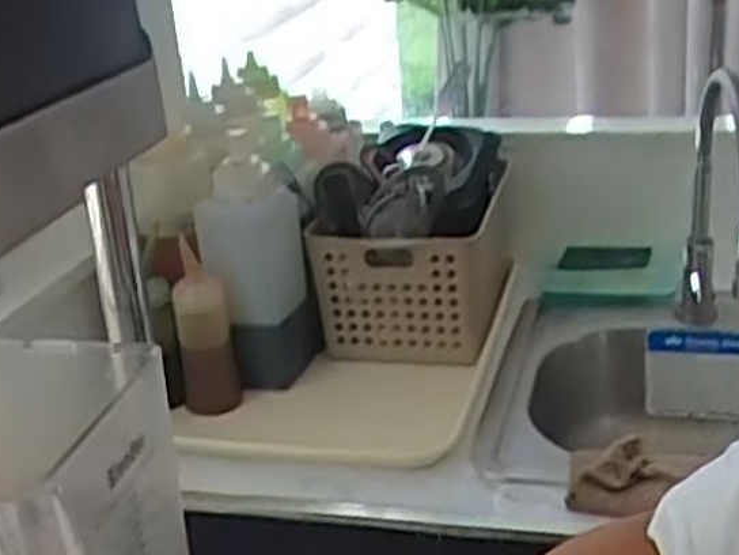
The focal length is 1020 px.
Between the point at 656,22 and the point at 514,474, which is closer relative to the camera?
the point at 514,474

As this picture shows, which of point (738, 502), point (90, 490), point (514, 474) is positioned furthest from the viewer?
point (514, 474)

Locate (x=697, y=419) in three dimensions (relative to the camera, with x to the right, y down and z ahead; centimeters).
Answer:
(32.8, 14.2, 100.5)

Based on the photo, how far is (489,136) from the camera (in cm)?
108.3

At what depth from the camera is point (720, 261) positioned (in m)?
0.989

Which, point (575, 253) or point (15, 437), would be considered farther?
point (575, 253)

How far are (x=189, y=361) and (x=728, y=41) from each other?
1778 millimetres

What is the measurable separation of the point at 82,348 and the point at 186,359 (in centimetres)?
39.0

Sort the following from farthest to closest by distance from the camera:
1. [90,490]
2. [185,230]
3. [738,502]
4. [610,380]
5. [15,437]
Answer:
[610,380] → [185,230] → [15,437] → [90,490] → [738,502]

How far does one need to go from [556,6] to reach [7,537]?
2127 mm

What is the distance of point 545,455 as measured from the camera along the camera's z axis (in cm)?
83.6

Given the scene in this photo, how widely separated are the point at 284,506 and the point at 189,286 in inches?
8.65

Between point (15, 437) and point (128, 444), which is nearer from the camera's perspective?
point (128, 444)

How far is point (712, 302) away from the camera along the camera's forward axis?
0.976 meters

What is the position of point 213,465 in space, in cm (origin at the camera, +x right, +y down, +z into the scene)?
(-13.0, 15.8, 86.2)

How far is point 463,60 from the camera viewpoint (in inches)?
97.44

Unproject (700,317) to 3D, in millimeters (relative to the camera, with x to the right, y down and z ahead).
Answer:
(328, 40, 997)

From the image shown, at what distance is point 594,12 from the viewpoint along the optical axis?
231.4 centimetres

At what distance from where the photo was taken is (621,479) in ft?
2.469

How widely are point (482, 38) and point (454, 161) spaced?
151.5 cm

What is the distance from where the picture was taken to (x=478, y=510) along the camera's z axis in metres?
0.782

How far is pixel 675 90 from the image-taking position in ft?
7.562

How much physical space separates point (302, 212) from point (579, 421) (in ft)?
1.137
